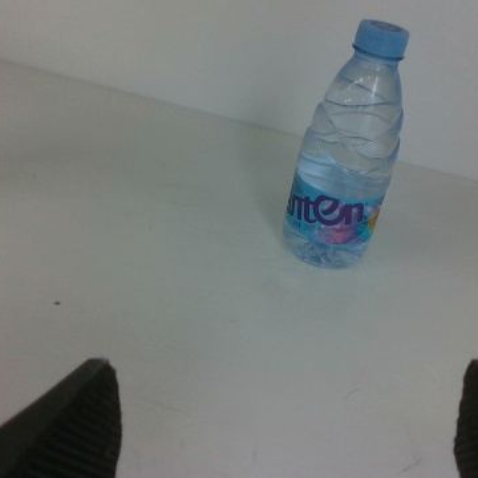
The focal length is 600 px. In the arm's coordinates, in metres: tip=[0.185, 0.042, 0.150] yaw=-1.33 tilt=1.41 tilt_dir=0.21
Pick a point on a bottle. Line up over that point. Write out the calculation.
Bottle: at (351, 140)
Going straight down, the gripper lands: below the picture
Offset right in the picture: about 0.057 m
Offset up in the picture: about 0.269 m
Picture right, in the arm's axes = (cos(yaw), sin(yaw)) = (cos(-1.33), sin(-1.33)) = (0.238, -0.971)
Picture up, in the arm's axes = (-sin(yaw), cos(yaw)) = (0.971, 0.238)
Move = offset right * picture right + offset up * picture up = 0.057 * (0.238, -0.971) + 0.269 * (0.971, 0.238) = (0.275, 0.009) m
New position = tip + move = (0.185, 0.042) + (0.275, 0.009) = (0.460, 0.051) m
Length of the move = sqrt(0.275^2 + 0.009^2) = 0.275 m
Already lined up (within 0.02 m)? 0.275 >= 0.02, so no
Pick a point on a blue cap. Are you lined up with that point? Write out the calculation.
Blue cap: at (381, 41)
Going straight down, the gripper lands: below the picture
Offset right in the picture: about 0.060 m
Offset up in the picture: about 0.276 m
Picture right, in the arm's axes = (cos(yaw), sin(yaw)) = (cos(-1.33), sin(-1.33)) = (0.238, -0.971)
Picture up, in the arm's axes = (-sin(yaw), cos(yaw)) = (0.971, 0.238)
Move = offset right * picture right + offset up * picture up = 0.060 * (0.238, -0.971) + 0.276 * (0.971, 0.238) = (0.282, 0.007) m
New position = tip + move = (0.185, 0.042) + (0.282, 0.007) = (0.467, 0.049) m
Length of the move = sqrt(0.282^2 + 0.007^2) = 0.282 m
Lined up (within 0.02 m)? 0.282 >= 0.02, so no
